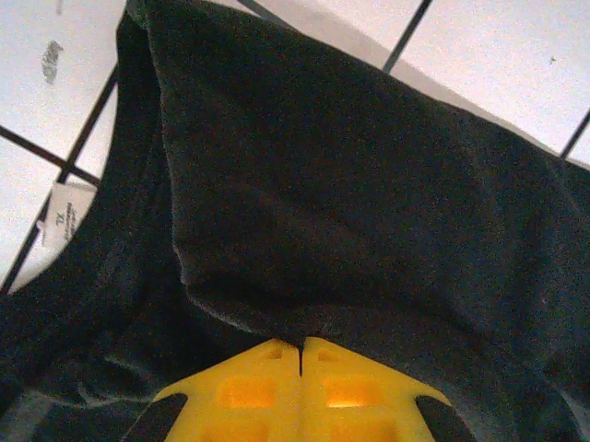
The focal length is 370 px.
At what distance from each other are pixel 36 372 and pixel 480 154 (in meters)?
0.22

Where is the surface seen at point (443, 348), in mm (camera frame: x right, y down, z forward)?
(62, 52, 150)

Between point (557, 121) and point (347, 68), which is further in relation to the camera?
point (557, 121)

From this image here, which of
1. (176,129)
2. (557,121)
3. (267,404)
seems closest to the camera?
(267,404)

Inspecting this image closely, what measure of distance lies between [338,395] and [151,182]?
0.398 ft

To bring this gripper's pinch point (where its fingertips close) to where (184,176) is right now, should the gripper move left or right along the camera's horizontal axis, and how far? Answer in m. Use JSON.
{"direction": "left", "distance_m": 0.040}

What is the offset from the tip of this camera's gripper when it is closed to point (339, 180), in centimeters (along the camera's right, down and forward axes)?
(1.8, -5.2, 5.8)

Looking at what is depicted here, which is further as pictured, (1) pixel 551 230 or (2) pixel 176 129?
(1) pixel 551 230

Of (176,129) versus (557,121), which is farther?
(557,121)

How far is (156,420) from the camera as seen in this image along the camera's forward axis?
2.22 inches

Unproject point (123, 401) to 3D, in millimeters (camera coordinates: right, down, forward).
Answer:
(-76, 80, 162)

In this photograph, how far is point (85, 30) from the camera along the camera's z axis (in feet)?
0.49

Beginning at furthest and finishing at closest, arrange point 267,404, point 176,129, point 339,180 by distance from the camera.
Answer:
point 339,180
point 176,129
point 267,404

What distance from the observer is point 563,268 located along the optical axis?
170mm

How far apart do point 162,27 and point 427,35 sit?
11.4cm

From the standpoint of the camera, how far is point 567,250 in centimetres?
17.1

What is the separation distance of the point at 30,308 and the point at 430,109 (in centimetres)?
19.3

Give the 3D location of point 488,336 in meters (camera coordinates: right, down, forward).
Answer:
(0.089, 0.052, 0.165)

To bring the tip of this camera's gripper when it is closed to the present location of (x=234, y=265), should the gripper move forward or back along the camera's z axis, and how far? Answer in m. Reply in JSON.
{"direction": "forward", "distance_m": 0.038}

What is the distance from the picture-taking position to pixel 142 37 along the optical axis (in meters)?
0.15

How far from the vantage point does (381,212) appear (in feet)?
0.51

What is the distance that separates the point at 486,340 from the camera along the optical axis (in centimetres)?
16.5

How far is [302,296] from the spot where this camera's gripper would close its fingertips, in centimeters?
4.6

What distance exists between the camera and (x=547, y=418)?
0.17m

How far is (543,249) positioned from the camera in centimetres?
16.9

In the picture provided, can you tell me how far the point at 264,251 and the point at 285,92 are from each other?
6.5cm

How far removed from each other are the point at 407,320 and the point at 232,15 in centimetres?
14.0
